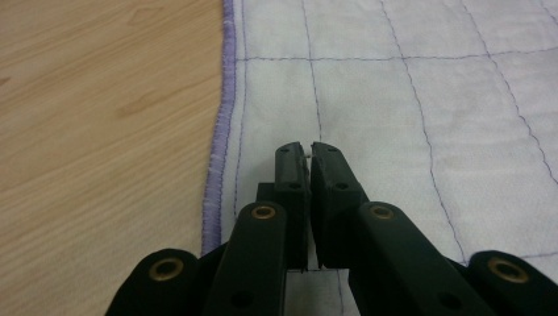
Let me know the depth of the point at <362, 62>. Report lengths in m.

0.145 m

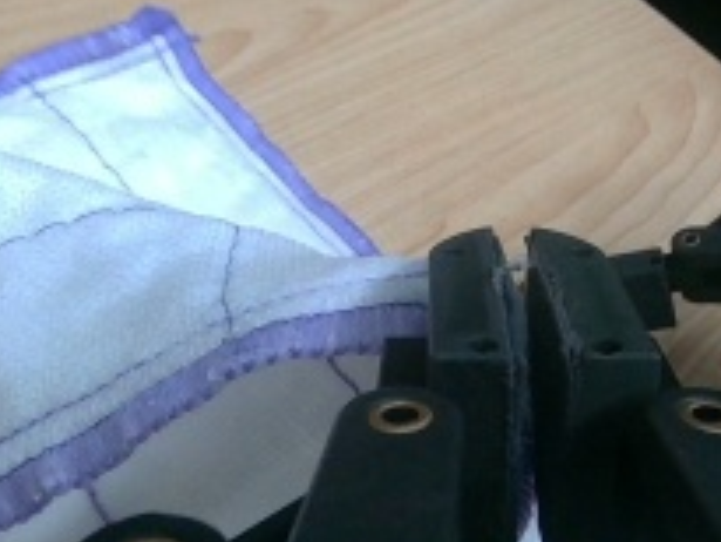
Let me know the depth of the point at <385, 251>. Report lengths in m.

0.217 m

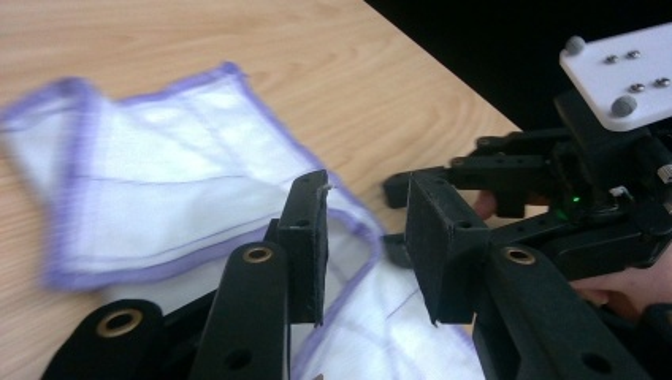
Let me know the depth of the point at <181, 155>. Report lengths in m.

0.189 m

